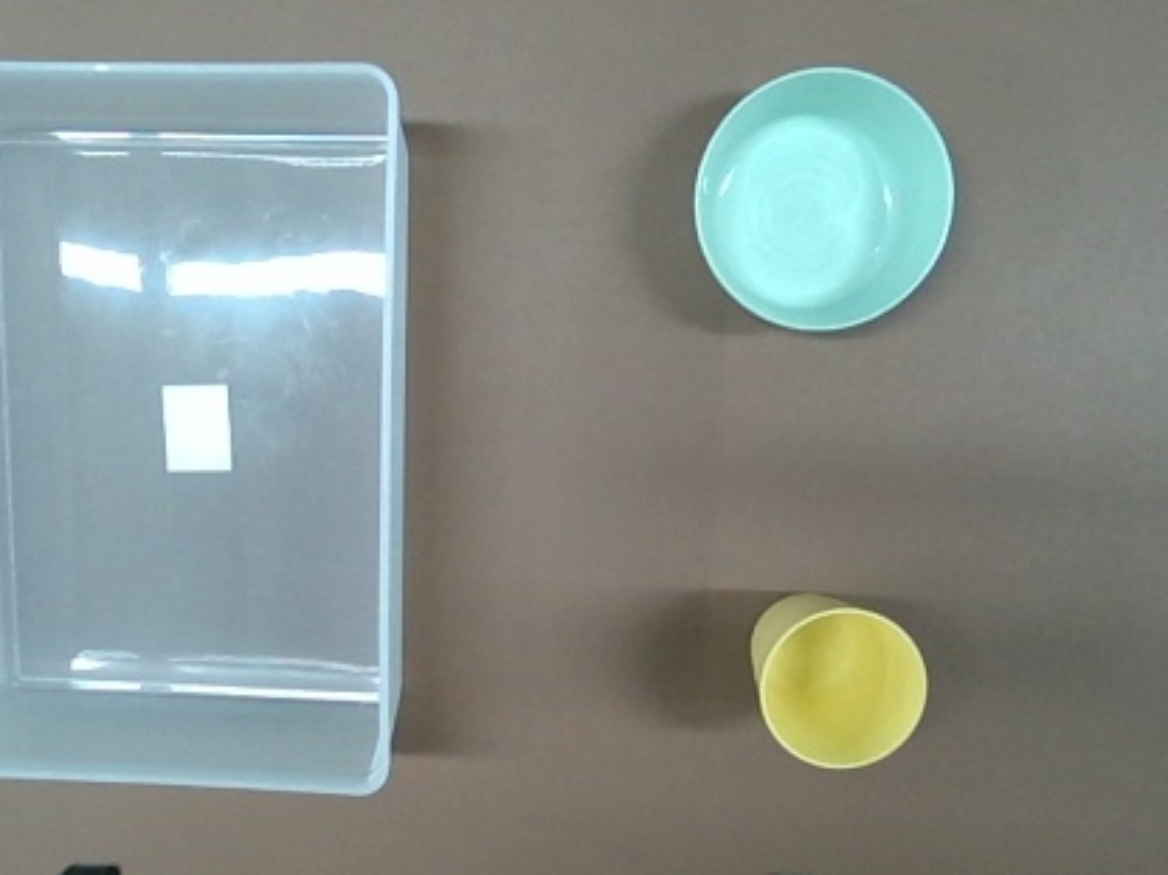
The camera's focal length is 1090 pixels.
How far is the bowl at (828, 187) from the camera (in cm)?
50.8
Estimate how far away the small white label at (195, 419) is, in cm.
57.7
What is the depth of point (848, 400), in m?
0.566
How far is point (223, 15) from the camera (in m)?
0.549
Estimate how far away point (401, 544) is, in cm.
57.8
